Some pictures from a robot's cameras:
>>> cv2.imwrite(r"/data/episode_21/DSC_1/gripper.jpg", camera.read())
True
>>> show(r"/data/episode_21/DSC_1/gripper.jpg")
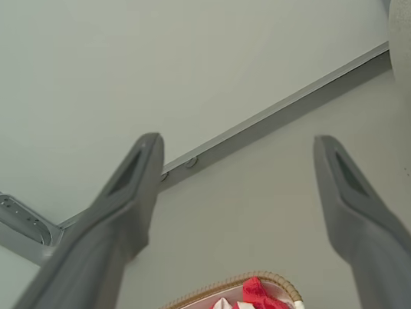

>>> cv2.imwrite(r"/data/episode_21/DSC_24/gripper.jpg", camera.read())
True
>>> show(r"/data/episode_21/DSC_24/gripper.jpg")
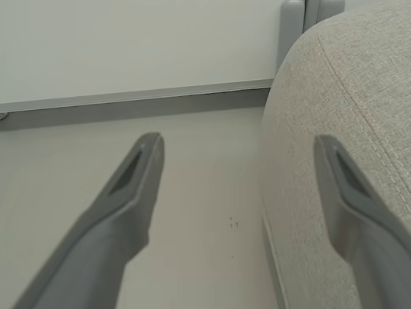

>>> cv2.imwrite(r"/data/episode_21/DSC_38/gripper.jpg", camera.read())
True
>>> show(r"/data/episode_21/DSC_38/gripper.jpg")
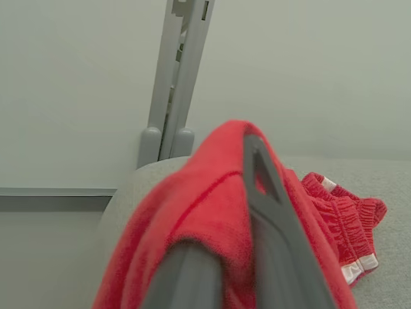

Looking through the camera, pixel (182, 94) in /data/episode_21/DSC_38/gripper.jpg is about 74.6 cm away.
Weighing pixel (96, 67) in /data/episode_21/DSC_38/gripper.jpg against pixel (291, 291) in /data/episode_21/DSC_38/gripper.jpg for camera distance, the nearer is pixel (291, 291) in /data/episode_21/DSC_38/gripper.jpg.
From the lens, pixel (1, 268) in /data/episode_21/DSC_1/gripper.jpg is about 82.4 cm away.
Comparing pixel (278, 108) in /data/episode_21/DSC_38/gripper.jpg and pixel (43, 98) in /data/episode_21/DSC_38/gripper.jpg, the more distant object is pixel (278, 108) in /data/episode_21/DSC_38/gripper.jpg.
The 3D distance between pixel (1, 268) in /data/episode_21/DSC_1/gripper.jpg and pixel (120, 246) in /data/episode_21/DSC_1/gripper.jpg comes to 87.0 cm.
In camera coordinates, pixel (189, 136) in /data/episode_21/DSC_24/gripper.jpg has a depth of 70.3 cm.
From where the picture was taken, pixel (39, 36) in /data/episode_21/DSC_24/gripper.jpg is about 59.1 cm away.
